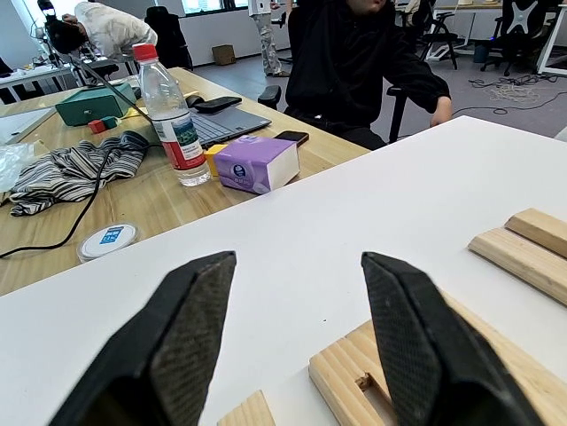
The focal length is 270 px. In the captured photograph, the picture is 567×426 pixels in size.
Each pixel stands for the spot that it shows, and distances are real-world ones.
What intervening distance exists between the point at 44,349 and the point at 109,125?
81.4 centimetres

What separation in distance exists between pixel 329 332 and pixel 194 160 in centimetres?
40.6

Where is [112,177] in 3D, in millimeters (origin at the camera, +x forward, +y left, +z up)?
(578, 388, 120)

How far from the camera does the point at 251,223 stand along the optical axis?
394 millimetres

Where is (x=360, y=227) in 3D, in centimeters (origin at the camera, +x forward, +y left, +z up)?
(36.5, -9.2, 0.9)

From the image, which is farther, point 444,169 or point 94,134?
point 94,134

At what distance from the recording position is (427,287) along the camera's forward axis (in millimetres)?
68

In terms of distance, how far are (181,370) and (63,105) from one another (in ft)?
3.914

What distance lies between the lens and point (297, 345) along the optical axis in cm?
24.8

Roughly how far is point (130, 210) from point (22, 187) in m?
0.238

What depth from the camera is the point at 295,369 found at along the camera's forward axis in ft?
0.761

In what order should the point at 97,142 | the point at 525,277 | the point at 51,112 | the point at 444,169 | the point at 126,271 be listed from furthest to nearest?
the point at 51,112 → the point at 97,142 → the point at 444,169 → the point at 126,271 → the point at 525,277

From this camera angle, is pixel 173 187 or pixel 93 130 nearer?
pixel 173 187

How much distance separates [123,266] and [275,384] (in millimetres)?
254

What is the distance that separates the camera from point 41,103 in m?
1.195

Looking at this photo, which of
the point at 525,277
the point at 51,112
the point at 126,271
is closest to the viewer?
the point at 525,277

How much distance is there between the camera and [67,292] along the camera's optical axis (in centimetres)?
32.4

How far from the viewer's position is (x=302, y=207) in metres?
0.412

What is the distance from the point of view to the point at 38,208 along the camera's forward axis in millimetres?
509

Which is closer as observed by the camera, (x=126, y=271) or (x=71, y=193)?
(x=126, y=271)

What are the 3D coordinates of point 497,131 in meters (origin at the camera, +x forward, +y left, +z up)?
(0.538, -0.410, 0.205)

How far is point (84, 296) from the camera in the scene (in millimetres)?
316

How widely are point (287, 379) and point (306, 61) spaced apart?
3.949ft
